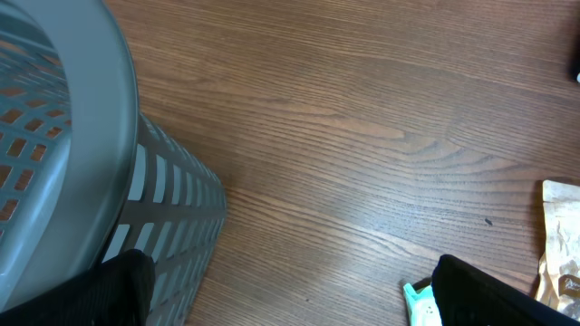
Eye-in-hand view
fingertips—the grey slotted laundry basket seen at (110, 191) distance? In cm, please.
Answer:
about 5.8 cm
